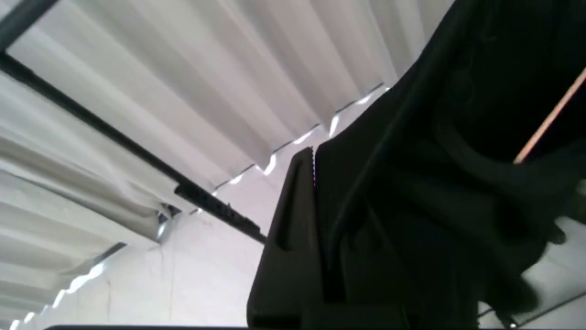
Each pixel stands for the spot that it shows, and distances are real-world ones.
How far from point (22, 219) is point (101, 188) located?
436 millimetres

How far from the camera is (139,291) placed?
5.478 feet

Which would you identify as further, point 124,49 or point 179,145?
point 179,145

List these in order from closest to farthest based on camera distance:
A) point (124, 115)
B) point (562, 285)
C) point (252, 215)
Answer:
1. point (562, 285)
2. point (124, 115)
3. point (252, 215)

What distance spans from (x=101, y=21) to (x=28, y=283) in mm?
1832

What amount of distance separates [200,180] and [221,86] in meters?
0.584

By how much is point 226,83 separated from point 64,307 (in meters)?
1.888

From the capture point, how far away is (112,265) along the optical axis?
192.2cm

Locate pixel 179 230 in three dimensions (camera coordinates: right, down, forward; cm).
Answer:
(-65.0, 38.1, 176.4)

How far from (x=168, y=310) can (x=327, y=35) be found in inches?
59.26

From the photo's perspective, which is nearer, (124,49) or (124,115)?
(124,49)

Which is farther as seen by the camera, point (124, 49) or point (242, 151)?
point (242, 151)

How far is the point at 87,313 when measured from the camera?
1.814 meters

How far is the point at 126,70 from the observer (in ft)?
3.785

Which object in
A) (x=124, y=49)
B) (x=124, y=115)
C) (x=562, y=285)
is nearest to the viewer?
(x=562, y=285)

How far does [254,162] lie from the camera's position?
1.617m

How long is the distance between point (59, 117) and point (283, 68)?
927 millimetres

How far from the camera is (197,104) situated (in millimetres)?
1335

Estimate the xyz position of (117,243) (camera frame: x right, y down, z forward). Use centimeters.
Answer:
(-108.6, 49.1, 188.4)

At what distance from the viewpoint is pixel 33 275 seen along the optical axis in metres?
1.849

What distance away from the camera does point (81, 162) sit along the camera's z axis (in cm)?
137.2

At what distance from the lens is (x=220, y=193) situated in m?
1.751

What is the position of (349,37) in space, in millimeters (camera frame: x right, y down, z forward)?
(259, -555, 1283)
